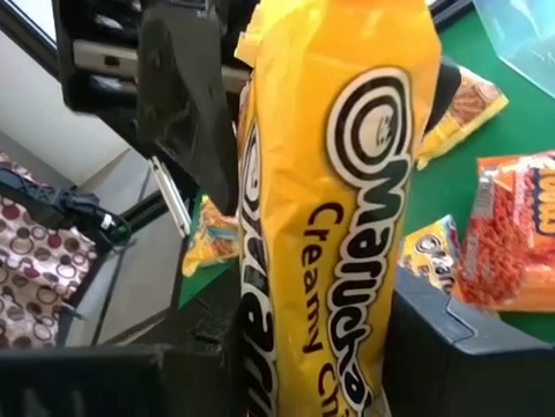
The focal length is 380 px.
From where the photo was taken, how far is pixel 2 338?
2084mm

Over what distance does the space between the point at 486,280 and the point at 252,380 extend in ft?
0.794

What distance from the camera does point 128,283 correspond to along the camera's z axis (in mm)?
2627

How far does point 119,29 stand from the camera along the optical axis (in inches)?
6.43

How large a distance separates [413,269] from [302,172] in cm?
27.4

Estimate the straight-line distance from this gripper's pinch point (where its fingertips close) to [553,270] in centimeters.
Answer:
21.7

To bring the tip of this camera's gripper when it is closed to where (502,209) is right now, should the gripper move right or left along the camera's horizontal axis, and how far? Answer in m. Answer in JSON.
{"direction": "right", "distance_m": 0.164}

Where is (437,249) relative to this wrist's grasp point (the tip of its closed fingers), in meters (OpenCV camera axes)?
(0.120, 0.015, 0.198)

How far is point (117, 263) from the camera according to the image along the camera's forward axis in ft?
9.765

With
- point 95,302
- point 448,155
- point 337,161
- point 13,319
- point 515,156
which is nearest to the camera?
point 337,161

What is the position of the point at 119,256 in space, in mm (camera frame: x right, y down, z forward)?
(-1265, 385, 3035)

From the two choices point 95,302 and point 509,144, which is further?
point 95,302

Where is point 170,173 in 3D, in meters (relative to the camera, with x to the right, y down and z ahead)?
(-0.200, -0.066, 0.711)

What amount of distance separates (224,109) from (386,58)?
0.096m

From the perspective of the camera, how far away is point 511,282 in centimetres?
25.1

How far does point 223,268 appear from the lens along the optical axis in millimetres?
526

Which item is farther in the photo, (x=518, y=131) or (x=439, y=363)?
(x=518, y=131)

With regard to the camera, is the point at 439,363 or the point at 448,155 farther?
the point at 448,155

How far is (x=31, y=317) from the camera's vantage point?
7.562 feet

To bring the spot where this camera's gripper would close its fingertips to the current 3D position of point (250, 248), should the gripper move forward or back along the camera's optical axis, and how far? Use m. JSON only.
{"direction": "back", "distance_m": 0.035}

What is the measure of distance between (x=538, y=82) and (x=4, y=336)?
2.614 meters

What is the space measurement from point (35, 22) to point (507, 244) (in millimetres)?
786

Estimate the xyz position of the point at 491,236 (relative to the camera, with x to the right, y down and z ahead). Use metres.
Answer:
(0.162, 0.021, 0.280)

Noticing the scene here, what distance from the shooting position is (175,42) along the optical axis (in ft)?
0.475

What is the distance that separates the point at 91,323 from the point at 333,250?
9.516ft

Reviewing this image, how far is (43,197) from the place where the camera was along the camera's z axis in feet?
2.349

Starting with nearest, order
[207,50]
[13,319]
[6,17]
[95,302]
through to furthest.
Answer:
[207,50]
[6,17]
[13,319]
[95,302]
